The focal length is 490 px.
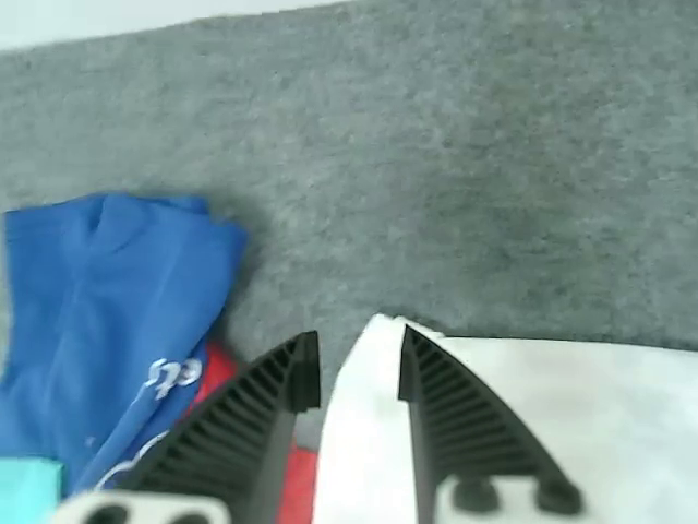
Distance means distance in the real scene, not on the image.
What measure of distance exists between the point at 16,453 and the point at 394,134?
0.880 ft

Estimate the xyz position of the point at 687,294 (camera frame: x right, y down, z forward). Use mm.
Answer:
(178, 16, 258)

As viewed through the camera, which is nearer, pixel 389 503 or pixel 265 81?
pixel 389 503

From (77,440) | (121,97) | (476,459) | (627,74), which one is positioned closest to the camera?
(476,459)

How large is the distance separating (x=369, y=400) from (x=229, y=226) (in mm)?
119

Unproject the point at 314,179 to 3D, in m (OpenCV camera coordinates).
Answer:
(-0.020, -0.050, 0.296)

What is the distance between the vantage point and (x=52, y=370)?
0.26 m

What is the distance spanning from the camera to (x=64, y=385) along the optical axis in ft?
0.83

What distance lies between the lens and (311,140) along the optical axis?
11.87 inches

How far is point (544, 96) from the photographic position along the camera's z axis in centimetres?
29.0

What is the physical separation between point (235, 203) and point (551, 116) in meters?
0.19

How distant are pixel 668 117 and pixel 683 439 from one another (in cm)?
17.4

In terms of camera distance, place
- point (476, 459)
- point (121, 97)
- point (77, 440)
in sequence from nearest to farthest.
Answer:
1. point (476, 459)
2. point (77, 440)
3. point (121, 97)

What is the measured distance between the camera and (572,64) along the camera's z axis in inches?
11.50

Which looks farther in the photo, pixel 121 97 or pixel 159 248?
pixel 121 97

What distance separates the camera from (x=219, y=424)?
0.313 feet

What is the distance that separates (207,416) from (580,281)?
228 millimetres

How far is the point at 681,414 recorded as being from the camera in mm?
247

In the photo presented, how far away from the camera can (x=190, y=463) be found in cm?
8.5

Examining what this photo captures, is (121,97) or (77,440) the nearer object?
(77,440)

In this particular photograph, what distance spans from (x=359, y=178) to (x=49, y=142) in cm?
20.5

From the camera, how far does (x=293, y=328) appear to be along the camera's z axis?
0.28m

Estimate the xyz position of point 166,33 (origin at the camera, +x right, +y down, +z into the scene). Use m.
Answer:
(-0.121, -0.153, 0.330)
